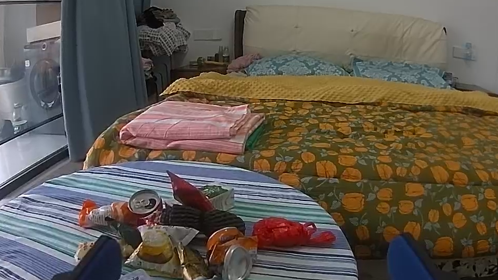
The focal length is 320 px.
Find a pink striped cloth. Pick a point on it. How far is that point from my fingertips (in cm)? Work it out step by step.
Where the fingertips would meet: at (255, 239), depth ≈ 12.9 cm
Pink striped cloth: at (170, 120), depth ≈ 87.0 cm
Ahead = object depth - fingertip depth = 87.0 - 12.9 = 74.1 cm
Right of the fingertips ≈ -23.0 cm
Down from the fingertips ≈ -12.2 cm
Total distance = sqrt(ahead^2 + right^2 + down^2) = sqrt(74.1^2 + (-23.0)^2 + (-12.2)^2) = 78.5 cm
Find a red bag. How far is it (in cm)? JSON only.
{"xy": [274, 231], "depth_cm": 47.1}
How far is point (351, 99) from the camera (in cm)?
136.2
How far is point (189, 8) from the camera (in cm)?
266.0
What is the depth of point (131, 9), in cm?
205.2
